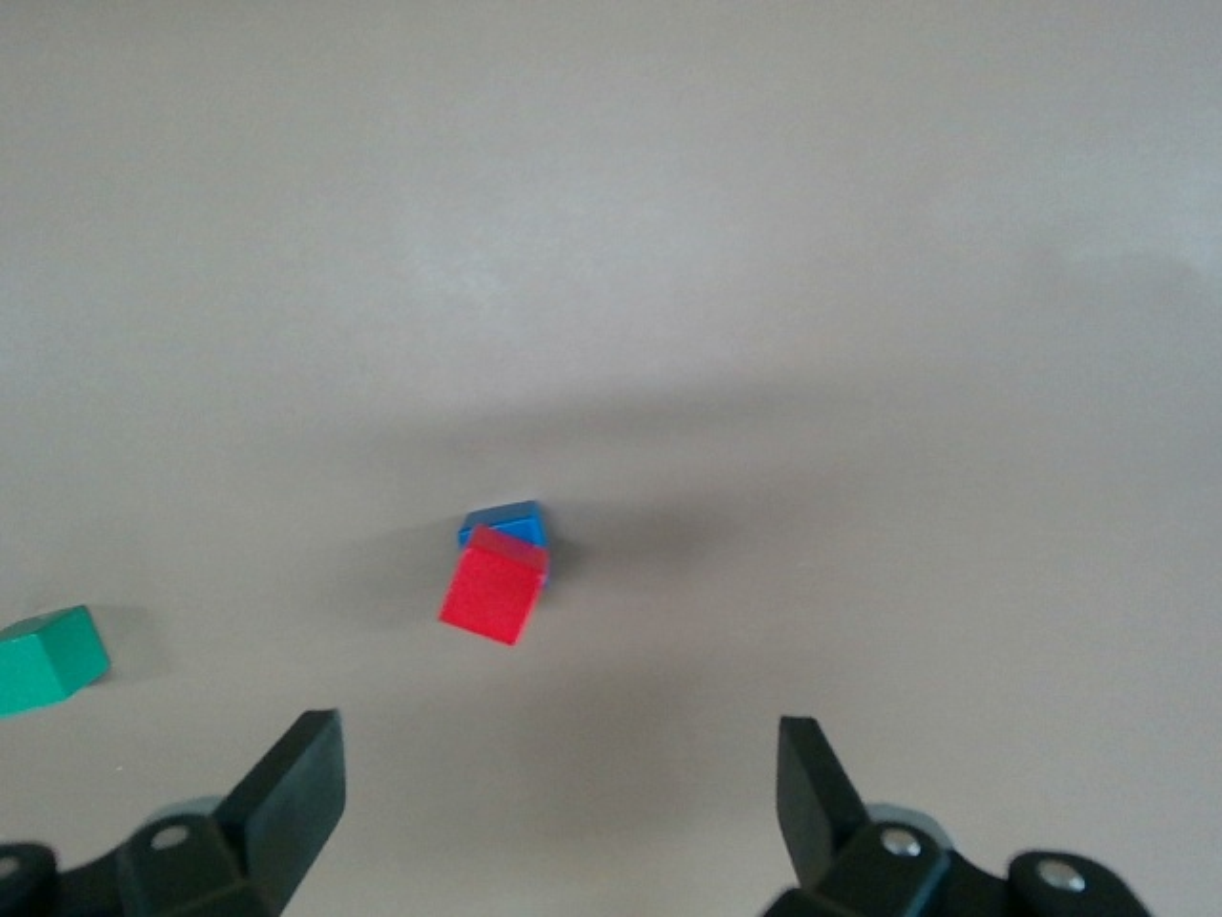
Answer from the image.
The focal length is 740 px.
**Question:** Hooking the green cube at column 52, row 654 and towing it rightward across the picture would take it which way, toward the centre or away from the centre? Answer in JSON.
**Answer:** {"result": "toward the centre"}

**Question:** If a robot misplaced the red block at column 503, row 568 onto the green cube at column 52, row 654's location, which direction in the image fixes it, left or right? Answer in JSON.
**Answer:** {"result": "right"}

